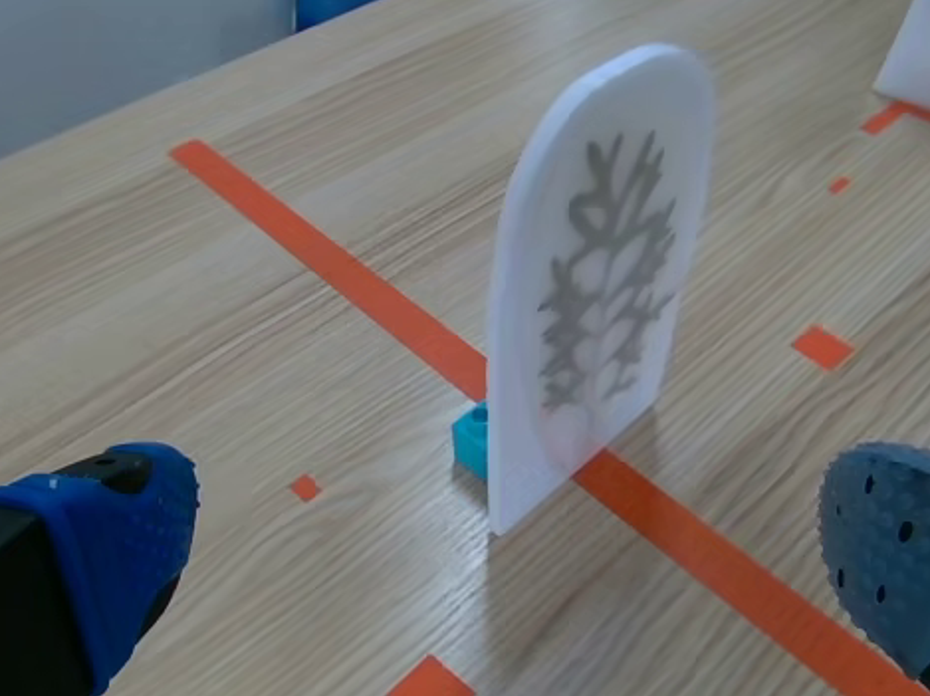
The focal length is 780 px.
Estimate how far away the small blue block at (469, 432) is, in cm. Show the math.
Actual size ~ 2.4 cm
Endpoints: (469, 409), (469, 472)
Apparent size = 472 - 409 = 63 px
Distance = focal length * actual size / apparent size = 780 * 2.4 / 63 = 29.7 cm
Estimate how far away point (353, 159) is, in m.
0.42
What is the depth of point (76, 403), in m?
0.32
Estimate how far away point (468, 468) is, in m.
0.29
